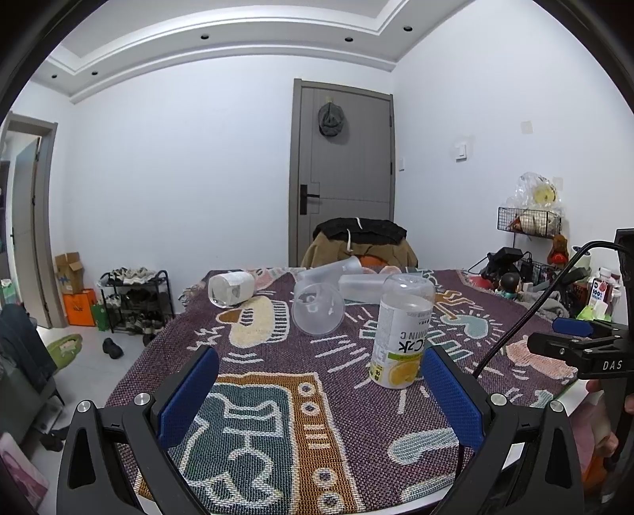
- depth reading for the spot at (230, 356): 0.32 meters
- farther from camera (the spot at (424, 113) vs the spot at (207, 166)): the spot at (207, 166)
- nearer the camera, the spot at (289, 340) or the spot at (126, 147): the spot at (289, 340)
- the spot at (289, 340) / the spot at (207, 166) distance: 1.75 meters
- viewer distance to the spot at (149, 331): 1.54 meters
